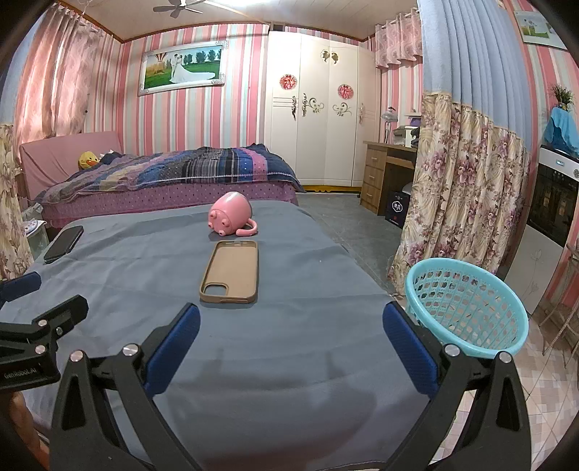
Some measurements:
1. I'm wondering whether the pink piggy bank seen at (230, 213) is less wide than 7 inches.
yes
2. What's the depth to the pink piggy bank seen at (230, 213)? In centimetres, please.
41.7 centimetres or so.
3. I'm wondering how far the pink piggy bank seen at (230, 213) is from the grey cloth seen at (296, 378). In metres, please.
I'd say 0.321 metres.
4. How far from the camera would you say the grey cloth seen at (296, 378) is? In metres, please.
I'd estimate 0.177 metres.
